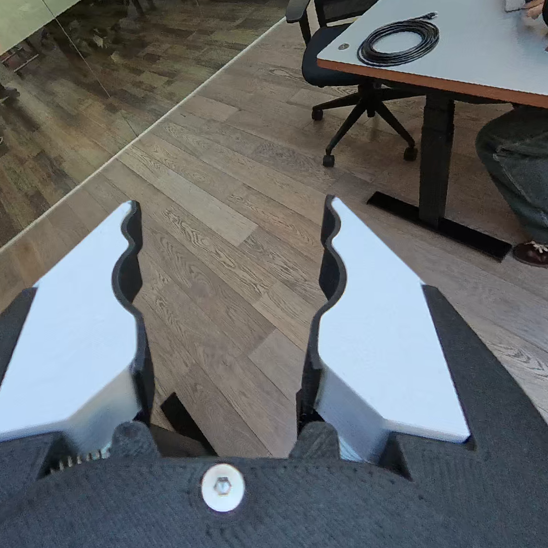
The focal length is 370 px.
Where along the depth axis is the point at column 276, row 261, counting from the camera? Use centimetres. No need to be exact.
171 cm
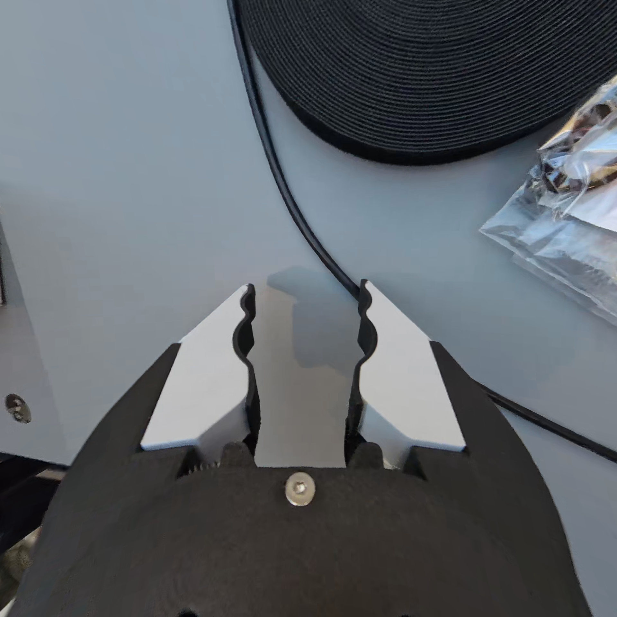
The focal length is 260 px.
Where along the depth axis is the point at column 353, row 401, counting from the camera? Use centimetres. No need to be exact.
8 cm
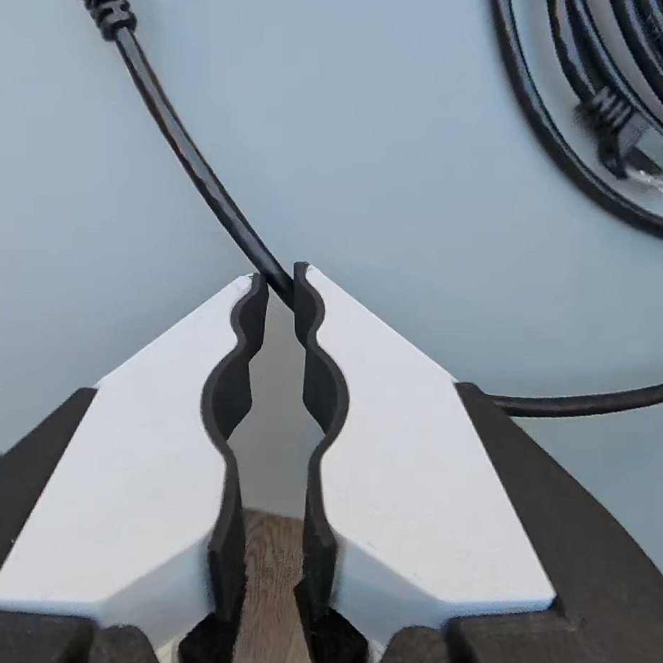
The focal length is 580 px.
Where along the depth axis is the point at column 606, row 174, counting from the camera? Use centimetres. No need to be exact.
20 cm
